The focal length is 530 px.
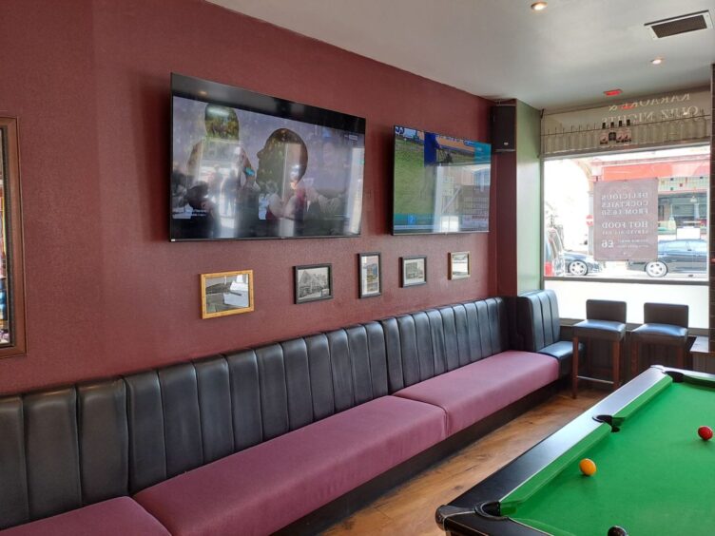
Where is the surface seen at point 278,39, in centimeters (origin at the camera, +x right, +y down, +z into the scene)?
(-50, -144, 333)

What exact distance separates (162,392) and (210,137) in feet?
4.44

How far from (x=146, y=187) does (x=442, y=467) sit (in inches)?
104

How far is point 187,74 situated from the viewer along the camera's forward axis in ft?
9.46

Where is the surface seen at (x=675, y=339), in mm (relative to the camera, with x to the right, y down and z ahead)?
(2745, 620, 4559)

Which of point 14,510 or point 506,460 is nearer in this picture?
point 14,510

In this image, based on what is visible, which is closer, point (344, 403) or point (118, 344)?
point (118, 344)

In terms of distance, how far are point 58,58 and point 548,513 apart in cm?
271

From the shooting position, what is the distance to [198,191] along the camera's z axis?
9.34ft

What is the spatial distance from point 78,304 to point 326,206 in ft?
5.45

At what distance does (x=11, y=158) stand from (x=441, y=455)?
3.12m

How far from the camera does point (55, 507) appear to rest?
2238 millimetres

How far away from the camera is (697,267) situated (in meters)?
5.10

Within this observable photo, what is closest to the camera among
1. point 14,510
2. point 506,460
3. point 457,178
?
point 14,510

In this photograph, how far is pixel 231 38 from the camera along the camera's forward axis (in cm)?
308

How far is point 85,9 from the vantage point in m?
2.48

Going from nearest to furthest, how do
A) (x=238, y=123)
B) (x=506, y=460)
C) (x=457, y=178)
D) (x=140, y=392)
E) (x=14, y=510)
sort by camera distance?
(x=14, y=510)
(x=140, y=392)
(x=238, y=123)
(x=506, y=460)
(x=457, y=178)

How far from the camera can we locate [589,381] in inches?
214

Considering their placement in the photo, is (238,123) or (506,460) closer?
(238,123)

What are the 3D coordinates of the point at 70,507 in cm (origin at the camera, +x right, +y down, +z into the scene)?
(-124, 104, 228)

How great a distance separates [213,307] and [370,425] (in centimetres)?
114

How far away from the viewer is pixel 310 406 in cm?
326

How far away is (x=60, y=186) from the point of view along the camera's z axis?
243cm
